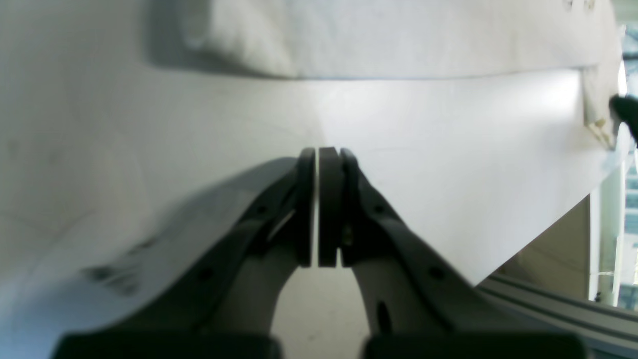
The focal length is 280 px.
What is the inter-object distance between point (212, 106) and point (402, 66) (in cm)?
9.6

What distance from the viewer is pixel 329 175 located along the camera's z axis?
94mm

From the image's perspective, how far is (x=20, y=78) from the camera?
0.07 meters

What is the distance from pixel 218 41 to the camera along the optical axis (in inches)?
3.61

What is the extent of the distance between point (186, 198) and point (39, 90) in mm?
46

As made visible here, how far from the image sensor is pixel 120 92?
81 millimetres

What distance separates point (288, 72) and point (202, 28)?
0.03 m

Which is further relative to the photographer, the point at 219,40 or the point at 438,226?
the point at 438,226

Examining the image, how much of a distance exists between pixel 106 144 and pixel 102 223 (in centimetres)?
2.3

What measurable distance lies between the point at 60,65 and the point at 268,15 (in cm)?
6.5

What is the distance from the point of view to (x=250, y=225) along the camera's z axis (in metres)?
0.08

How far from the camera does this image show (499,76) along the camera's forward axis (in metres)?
0.20

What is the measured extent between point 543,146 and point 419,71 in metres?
0.19

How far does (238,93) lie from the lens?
0.10m

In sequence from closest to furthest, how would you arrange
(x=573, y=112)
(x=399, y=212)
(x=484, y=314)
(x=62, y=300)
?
(x=484, y=314)
(x=62, y=300)
(x=399, y=212)
(x=573, y=112)

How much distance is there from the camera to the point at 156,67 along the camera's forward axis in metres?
0.08

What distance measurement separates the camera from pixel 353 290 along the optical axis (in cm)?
13.0

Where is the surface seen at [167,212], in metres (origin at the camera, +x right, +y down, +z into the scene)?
(-0.048, 0.011, 0.088)

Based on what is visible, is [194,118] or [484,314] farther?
[194,118]

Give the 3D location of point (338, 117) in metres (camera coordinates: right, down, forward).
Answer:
(0.009, -0.027, 0.121)

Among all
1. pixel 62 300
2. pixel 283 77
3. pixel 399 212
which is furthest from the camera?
pixel 399 212

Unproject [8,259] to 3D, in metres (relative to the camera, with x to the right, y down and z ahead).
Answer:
(-0.080, 0.021, 0.071)
